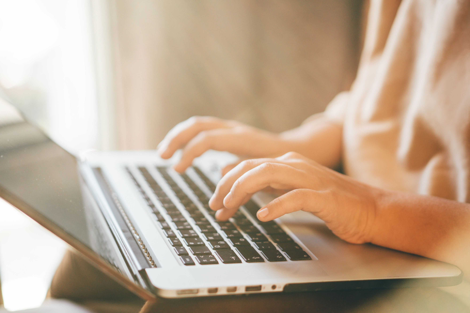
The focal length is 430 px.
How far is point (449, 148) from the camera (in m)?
0.460
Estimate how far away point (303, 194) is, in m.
0.380
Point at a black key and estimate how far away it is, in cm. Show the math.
Position in the image: (249, 254)
Edge pixels: (237, 247), (263, 261)
Size in the image = sqrt((263 - 237)^2 + (261 - 247)^2) = 30 px
Real size ≈ 2.6 cm
Depth = focal length * real size / size in the image = 430 * 2.6 / 30 = 37.3 cm
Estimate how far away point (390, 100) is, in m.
0.563
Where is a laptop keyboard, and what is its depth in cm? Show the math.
Position in the image: (214, 233)
Edge pixels: (127, 169), (310, 259)
Size in the image = sqrt((310 - 127)^2 + (259 - 169)^2) = 204 px
Real size ≈ 19.2 cm
Depth = focal length * real size / size in the image = 430 * 19.2 / 204 = 40.5 cm
